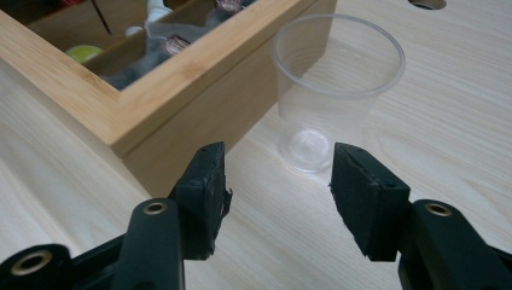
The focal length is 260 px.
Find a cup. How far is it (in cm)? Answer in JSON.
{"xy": [338, 57], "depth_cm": 17.7}
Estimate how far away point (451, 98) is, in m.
0.250
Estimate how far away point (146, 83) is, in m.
0.136
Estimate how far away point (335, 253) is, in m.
0.171
